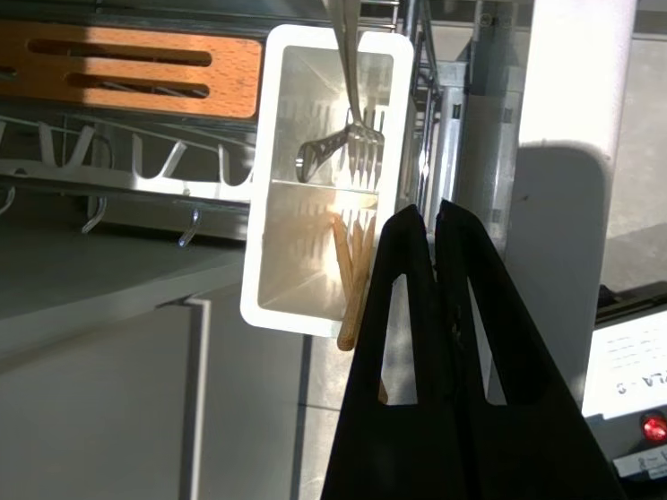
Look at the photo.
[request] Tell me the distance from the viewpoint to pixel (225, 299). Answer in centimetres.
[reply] Approx. 57.3 centimetres
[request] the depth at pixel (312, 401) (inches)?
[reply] Approx. 36.9 inches
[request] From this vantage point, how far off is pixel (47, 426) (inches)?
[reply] Approx. 13.6 inches
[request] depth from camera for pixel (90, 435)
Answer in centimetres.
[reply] Approx. 38.2 centimetres
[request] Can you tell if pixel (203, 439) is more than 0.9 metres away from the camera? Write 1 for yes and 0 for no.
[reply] 0
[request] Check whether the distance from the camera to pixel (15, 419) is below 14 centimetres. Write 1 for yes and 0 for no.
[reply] 0
